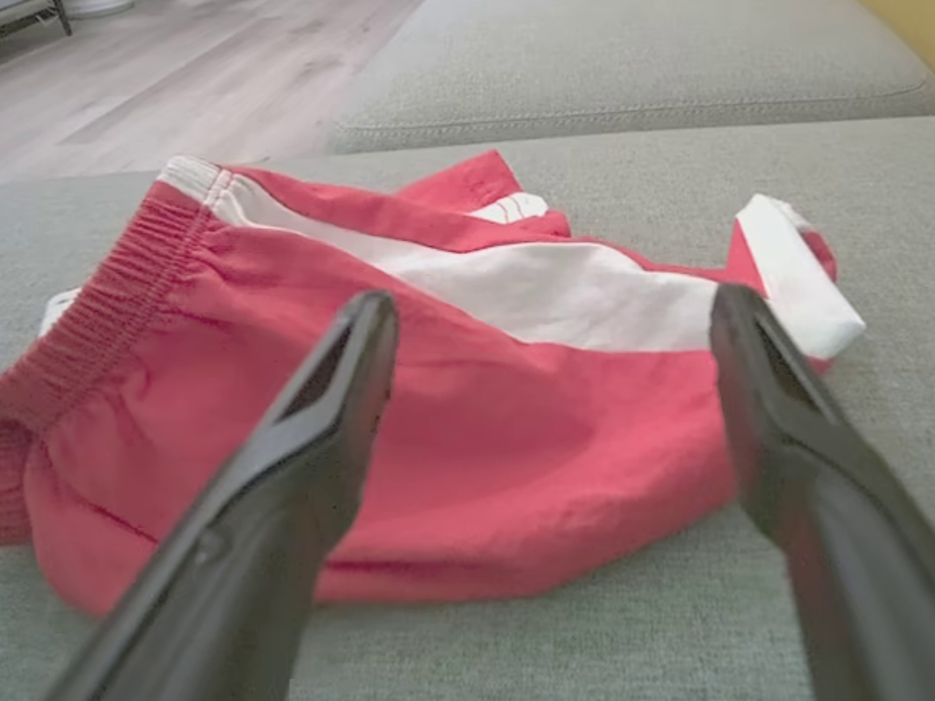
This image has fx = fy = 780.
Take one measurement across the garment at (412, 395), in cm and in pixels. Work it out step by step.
True size ≈ 12.7 cm
Edge pixels: (405, 189), (420, 601)
Size in the image = sqrt((420 - 405)^2 + (601 - 189)^2) = 412 px
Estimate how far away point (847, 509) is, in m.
0.072
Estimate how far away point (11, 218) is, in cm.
44.1
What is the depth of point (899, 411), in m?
0.241
